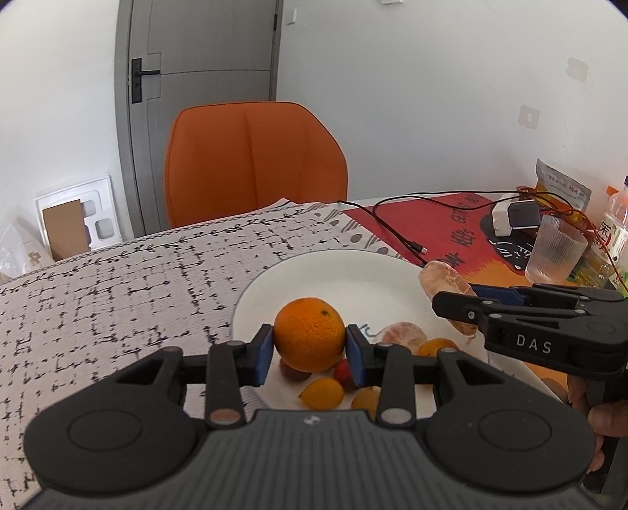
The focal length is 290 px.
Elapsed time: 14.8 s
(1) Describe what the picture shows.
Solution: A black gripper holds an orange above a white plate of fruit on a patterned tablecloth, with another gripper holding a peeled piece of fruit at the right and a chair and door behind.
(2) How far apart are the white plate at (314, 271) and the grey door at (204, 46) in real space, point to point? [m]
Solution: Straight line: 1.493 m.
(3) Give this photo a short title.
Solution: Robot gripper holding an orange
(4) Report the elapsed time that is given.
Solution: The elapsed time is 14.8 s.
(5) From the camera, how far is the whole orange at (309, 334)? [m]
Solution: I'd estimate 0.137 m.
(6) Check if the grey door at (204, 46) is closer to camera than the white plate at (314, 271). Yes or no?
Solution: No.
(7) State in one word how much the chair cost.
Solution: Unknown
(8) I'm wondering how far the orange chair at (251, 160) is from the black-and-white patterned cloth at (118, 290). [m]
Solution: Roughly 0.510 m in a straight line.
